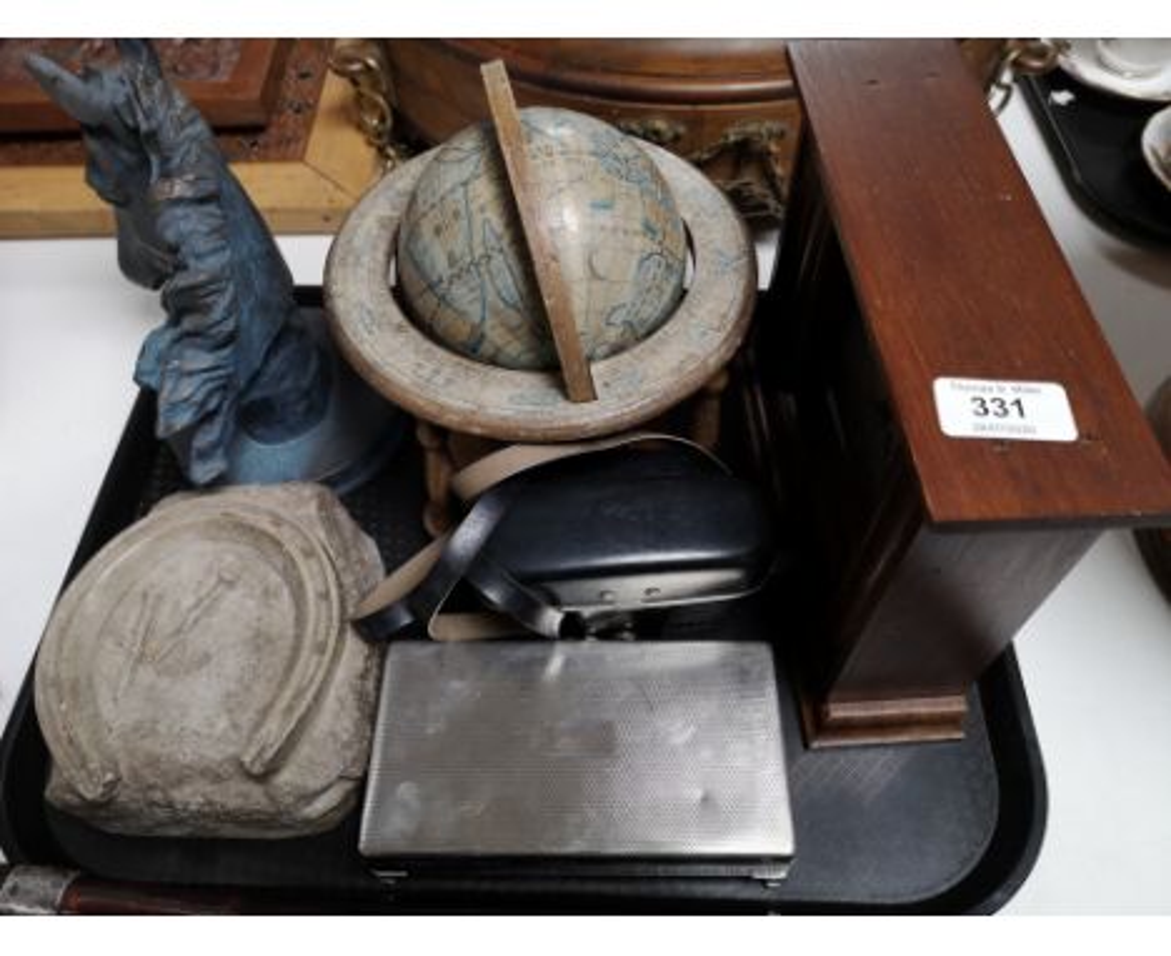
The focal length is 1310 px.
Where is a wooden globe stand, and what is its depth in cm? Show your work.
Position in the image: (541, 399)
Edge pixels: (341, 349), (746, 329)
Apparent size = sqrt((746 - 341)^2 + (349 - 329)^2) = 405 px
Real size: about 18.1 cm
Distance = focal length * real size / apparent size = 1310 * 18.1 / 405 = 58.5 cm
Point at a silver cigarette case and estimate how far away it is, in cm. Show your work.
Position in the image: (576, 762)
Edge pixels: (371, 762), (781, 762)
Apparent size = 781 - 371 = 410 px
Real size: about 17.8 cm
Distance = focal length * real size / apparent size = 1310 * 17.8 / 410 = 56.9 cm
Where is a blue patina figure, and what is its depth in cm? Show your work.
Position in the image: (213, 291)
Edge pixels: (98, 71), (344, 486)
Apparent size = sqrt((344 - 98)^2 + (486 - 71)^2) = 482 px
Real size: about 23.1 cm
Distance = focal length * real size / apparent size = 1310 * 23.1 / 482 = 62.8 cm
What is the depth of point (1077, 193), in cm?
89.7
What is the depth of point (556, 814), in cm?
55.8
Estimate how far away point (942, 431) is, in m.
0.480
